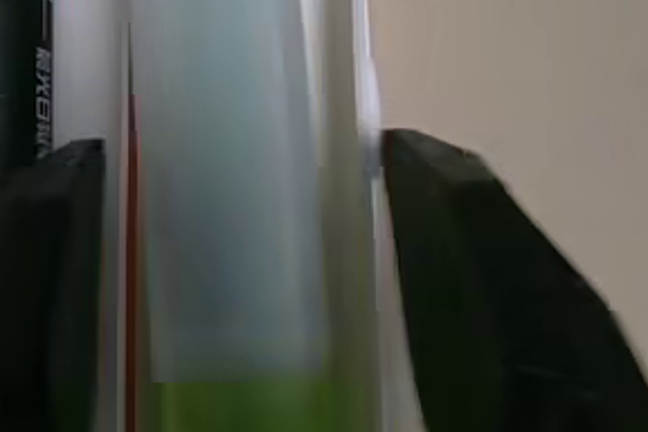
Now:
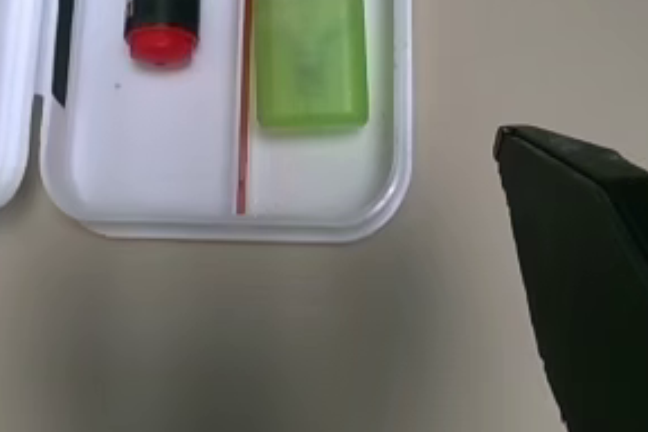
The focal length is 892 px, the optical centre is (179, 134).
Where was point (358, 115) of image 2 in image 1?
out of view
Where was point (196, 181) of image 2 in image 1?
out of view
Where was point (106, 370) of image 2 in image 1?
out of view
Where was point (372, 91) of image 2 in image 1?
out of view
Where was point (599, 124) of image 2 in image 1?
out of view
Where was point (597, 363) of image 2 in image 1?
on the gripper
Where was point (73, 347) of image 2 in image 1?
out of view
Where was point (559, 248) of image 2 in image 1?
on the gripper
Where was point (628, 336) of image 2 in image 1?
on the gripper
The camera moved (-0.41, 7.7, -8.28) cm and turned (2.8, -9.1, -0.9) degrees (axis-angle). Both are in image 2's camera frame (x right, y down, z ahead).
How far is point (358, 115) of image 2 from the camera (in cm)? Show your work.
Same point in image 1: out of view, so can't triangulate
Depth by eye ≈ 20.1 cm
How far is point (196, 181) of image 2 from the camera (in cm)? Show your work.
Same point in image 1: out of view, so can't triangulate
Depth by eye ≈ 21.2 cm
